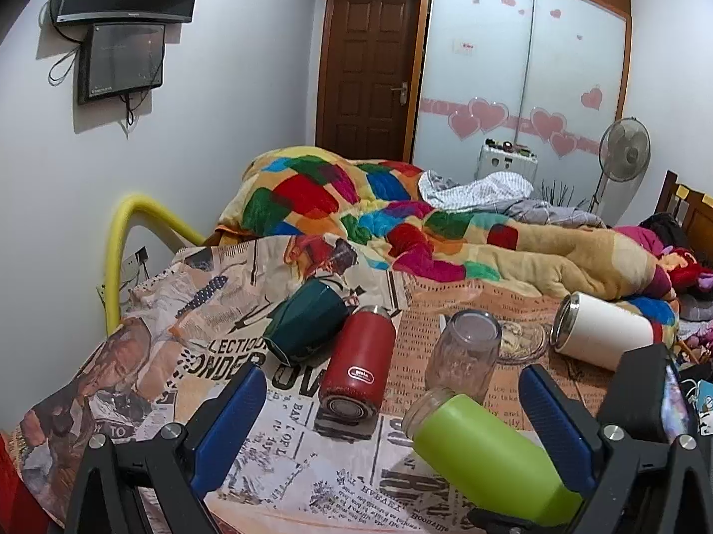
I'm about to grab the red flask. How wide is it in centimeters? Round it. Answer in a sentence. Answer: It's about 6 centimetres across.
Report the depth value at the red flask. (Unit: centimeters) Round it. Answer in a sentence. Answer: The red flask sits about 27 centimetres away.
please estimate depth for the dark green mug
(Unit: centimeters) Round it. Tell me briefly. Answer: Around 31 centimetres.
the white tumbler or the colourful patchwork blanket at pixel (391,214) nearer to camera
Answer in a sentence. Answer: The white tumbler is nearer.
